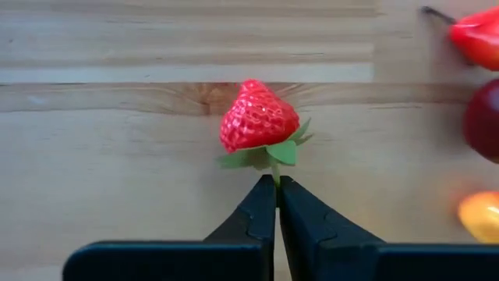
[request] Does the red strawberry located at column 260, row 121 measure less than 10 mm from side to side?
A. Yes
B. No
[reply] B
